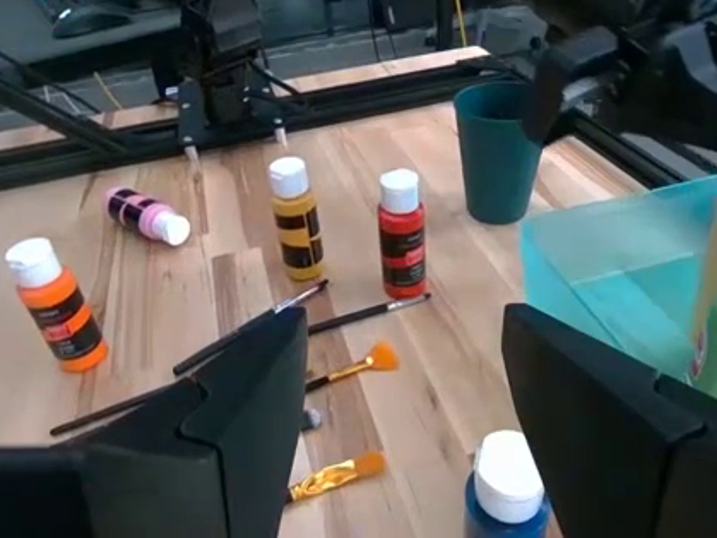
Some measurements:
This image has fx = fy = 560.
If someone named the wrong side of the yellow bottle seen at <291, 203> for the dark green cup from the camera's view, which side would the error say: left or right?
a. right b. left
b
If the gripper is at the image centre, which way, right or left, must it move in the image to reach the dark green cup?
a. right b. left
a
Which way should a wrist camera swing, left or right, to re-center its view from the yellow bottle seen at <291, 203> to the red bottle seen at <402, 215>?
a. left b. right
b
